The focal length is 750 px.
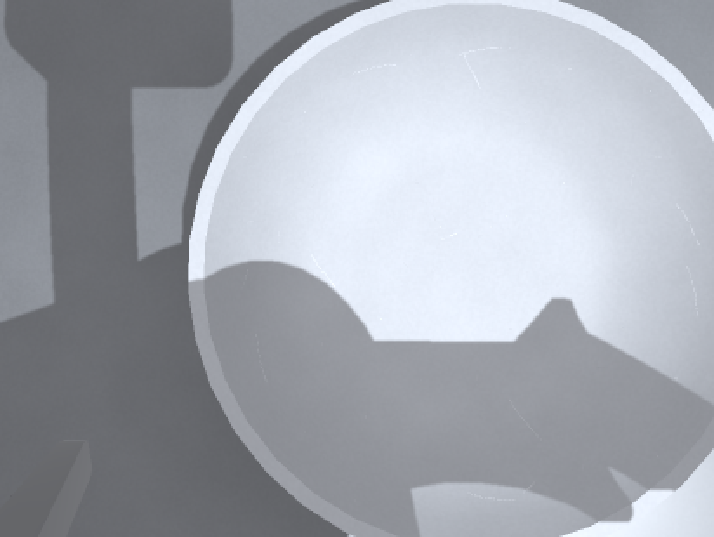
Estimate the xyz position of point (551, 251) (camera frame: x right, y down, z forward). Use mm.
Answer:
(42, -4, 164)

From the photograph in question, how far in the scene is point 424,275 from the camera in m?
0.164

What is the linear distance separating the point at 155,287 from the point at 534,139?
0.296ft

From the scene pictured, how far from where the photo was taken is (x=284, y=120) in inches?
5.80

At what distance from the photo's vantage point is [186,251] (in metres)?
0.168

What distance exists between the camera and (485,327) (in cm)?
16.4

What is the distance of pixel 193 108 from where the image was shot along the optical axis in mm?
168

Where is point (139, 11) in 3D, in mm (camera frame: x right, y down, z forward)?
(-50, -60, 168)

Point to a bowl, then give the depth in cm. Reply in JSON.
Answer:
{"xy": [478, 277], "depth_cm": 16.4}

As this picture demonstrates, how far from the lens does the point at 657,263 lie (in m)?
0.156

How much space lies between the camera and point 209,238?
0.142m

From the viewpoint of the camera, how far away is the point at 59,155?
16.8 centimetres
